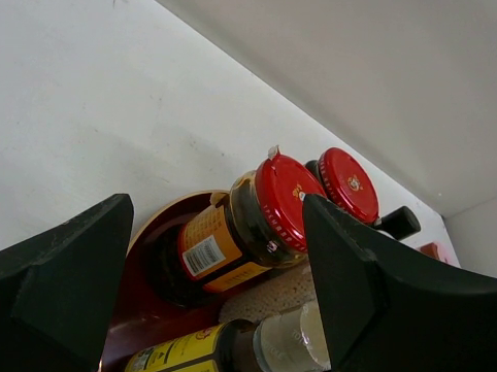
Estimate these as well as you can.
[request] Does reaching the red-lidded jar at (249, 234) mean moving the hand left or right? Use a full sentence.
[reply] Horizontally, the red-lidded jar at (249, 234) is offset from the gripper to the right.
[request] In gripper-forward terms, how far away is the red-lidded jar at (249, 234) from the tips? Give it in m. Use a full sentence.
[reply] Projected onto the approach axis, the distance from the fingertips to the red-lidded jar at (249, 234) comes to 0.036 m.
